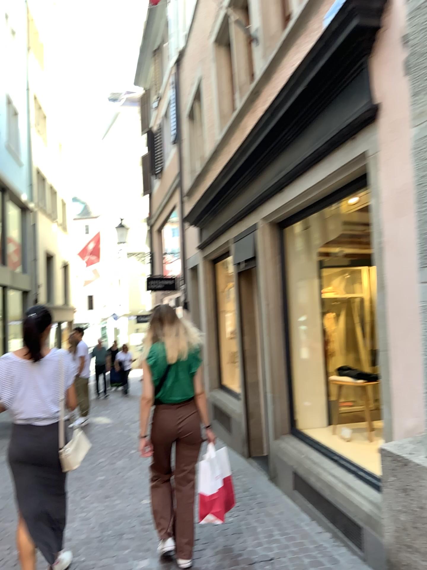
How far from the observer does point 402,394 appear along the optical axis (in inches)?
93.9

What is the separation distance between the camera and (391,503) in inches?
88.8

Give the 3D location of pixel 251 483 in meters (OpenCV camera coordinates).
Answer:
(0.34, 1.86, 4.43)

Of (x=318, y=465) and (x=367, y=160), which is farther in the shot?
(x=318, y=465)

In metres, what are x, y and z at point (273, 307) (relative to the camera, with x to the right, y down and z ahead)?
(0.56, 0.23, 4.54)

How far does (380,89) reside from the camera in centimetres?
256

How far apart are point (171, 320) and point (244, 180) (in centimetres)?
221

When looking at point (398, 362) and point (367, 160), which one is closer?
point (398, 362)

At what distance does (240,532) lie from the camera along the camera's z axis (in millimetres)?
3432

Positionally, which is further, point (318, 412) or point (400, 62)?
point (318, 412)

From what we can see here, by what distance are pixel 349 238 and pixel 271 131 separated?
1424mm

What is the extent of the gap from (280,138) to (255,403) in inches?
102

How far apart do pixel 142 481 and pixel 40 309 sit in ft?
8.83

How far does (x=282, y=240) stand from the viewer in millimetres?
4578

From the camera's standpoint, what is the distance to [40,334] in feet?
9.00

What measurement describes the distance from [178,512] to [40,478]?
2.90 feet

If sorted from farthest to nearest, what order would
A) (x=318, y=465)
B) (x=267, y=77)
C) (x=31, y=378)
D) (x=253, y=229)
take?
(x=253, y=229), (x=267, y=77), (x=318, y=465), (x=31, y=378)

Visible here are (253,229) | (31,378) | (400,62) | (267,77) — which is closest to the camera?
(400,62)

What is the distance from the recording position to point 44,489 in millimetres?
2850

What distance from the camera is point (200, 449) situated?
123 inches

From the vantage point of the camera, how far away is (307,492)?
380 centimetres

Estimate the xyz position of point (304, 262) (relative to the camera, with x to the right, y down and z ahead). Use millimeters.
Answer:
(873, -199, 4598)

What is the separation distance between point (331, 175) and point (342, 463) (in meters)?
2.07
